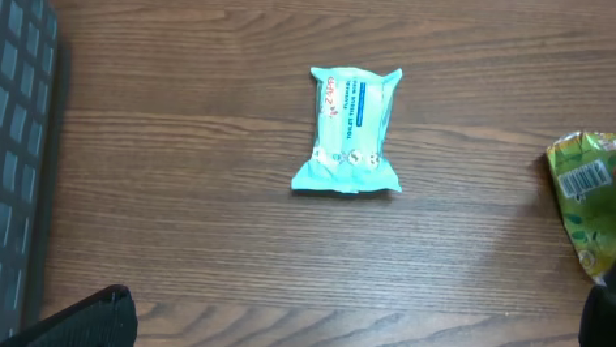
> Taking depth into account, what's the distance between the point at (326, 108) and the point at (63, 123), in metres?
0.237 metres.
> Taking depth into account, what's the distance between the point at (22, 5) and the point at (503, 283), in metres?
0.419 metres.
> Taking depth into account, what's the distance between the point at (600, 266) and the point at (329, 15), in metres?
0.335 metres.
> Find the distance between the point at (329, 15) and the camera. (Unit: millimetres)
431 millimetres.
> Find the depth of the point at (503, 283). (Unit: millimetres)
322 millimetres.
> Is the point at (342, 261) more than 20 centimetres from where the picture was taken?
Yes.
